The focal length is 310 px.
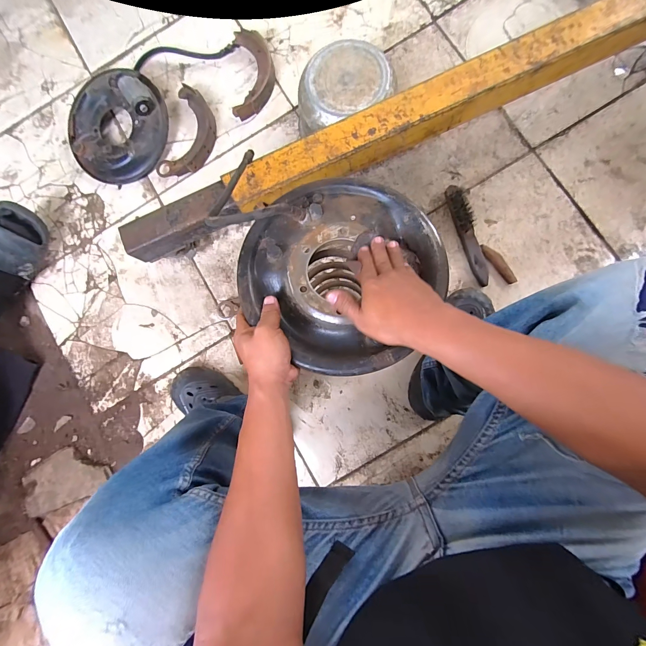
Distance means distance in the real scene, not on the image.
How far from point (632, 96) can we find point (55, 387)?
148.8 centimetres

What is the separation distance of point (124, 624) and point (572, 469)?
0.393 metres

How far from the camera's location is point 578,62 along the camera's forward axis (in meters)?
0.573

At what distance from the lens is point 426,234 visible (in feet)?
1.362

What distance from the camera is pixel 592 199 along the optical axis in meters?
0.681

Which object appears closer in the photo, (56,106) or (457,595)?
(457,595)

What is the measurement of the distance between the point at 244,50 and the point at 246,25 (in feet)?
0.190

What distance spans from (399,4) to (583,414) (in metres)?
0.978

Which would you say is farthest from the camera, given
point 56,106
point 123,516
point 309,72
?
point 56,106

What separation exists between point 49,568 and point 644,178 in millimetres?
1118

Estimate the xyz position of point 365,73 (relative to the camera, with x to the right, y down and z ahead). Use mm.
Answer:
(85, -493, 620)

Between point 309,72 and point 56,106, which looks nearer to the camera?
point 309,72

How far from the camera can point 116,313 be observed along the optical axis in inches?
30.37

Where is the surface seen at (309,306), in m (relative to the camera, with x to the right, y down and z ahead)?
(-0.017, -0.021, 0.409)

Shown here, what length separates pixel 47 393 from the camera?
77.4 centimetres

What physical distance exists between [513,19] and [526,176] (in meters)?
0.372

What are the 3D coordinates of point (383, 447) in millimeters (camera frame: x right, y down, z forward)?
(131, 269, 678)

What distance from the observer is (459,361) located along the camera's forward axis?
11.12 inches

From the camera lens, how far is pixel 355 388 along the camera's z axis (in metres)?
0.698

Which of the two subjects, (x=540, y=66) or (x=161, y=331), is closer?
(x=540, y=66)

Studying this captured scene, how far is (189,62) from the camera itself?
79.6 cm

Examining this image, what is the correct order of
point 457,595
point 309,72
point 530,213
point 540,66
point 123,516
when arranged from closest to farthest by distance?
point 457,595
point 123,516
point 540,66
point 309,72
point 530,213

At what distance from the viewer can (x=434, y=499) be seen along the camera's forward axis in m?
0.337
